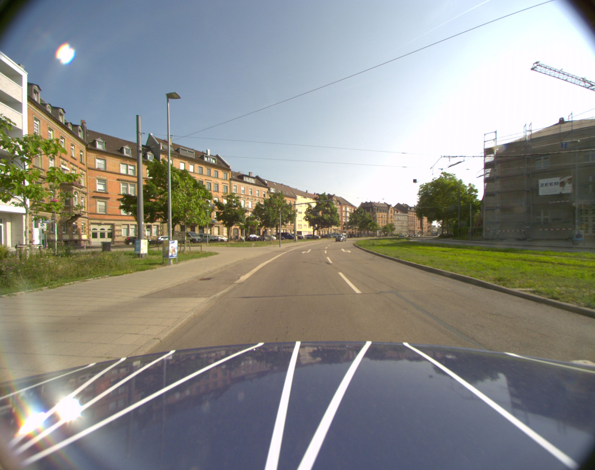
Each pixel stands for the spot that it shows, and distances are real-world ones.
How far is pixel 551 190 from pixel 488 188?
5562 millimetres

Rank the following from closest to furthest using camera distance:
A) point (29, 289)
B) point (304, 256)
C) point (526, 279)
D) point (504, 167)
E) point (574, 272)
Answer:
point (29, 289), point (526, 279), point (574, 272), point (304, 256), point (504, 167)

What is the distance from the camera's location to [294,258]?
14654 mm

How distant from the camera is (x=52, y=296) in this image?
545cm

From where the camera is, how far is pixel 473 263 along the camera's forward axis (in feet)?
30.5

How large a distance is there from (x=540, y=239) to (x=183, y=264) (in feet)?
129

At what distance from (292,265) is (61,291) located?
847cm

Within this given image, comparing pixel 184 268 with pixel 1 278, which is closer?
pixel 1 278

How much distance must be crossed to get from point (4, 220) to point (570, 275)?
40.6 meters

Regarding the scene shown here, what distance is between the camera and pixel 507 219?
2785 centimetres

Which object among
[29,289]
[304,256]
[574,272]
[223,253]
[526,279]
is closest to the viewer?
[29,289]

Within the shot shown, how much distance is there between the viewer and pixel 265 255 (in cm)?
1803

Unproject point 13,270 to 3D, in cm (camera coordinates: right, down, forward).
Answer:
(-882, 102, 646)

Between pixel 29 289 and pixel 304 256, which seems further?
pixel 304 256

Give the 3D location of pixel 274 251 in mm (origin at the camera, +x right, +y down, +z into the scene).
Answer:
(-2552, 1476, 22215)

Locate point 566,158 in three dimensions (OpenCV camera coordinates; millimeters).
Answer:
(31613, -9264, 24633)

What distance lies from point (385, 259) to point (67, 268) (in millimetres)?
14637

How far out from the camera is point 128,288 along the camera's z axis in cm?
648

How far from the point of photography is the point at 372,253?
51.7 feet

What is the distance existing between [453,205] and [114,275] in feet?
214

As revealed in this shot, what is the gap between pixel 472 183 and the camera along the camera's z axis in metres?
52.3

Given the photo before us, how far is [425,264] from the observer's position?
921 centimetres

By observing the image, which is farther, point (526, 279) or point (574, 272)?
point (574, 272)
